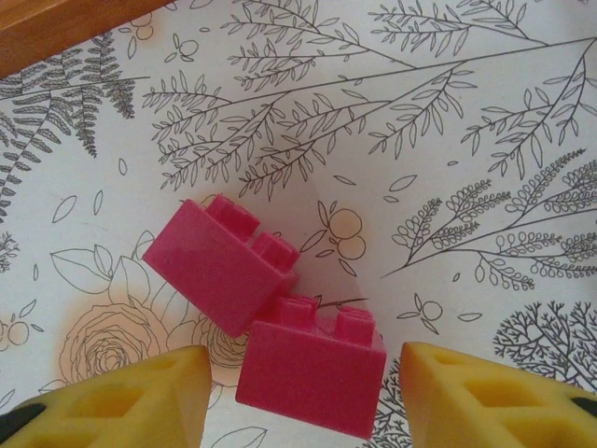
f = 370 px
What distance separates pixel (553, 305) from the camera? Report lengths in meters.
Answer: 0.104 meters or so.
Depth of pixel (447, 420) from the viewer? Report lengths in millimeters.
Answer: Looks like 65 millimeters.
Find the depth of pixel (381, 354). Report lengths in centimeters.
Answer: Depth: 8.1 centimeters.
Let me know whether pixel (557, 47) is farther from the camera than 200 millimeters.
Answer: No.
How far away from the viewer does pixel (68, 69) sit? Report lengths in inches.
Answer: Estimated at 5.4 inches.
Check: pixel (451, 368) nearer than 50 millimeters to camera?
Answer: No.
